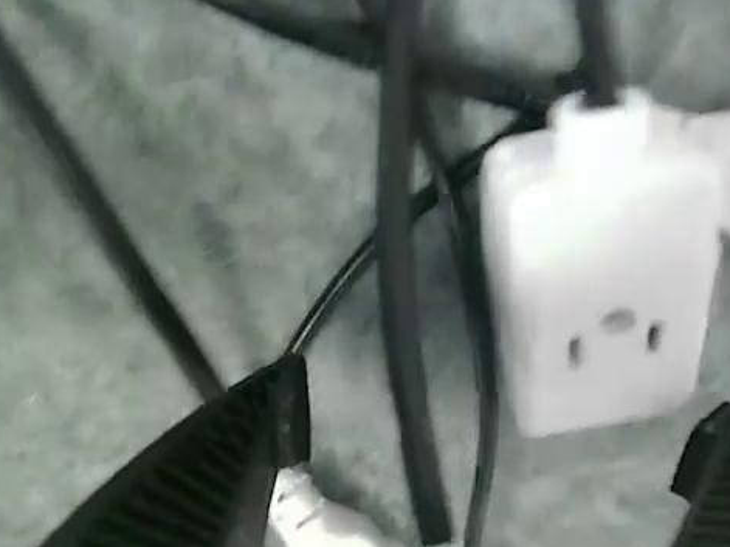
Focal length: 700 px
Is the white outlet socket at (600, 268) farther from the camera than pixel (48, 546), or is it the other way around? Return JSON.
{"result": "white outlet socket at (600, 268)"}

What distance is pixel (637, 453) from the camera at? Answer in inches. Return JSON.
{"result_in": 5.7}

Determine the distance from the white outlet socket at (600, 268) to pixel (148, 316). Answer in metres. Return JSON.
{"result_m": 0.082}

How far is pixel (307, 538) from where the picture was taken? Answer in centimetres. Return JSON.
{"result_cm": 14.6}

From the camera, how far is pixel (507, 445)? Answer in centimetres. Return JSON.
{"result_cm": 14.4}

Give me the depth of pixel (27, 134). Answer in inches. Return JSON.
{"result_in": 4.7}

